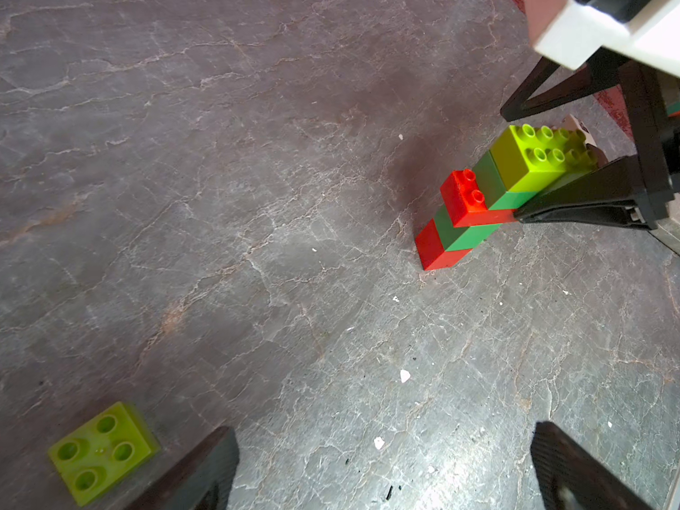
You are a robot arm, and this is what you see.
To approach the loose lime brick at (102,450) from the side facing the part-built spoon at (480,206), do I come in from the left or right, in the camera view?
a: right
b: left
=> a: right
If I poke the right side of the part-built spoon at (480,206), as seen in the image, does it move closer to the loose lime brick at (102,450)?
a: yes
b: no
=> a: yes
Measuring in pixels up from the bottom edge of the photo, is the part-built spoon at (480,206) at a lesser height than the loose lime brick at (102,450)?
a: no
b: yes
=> a: no
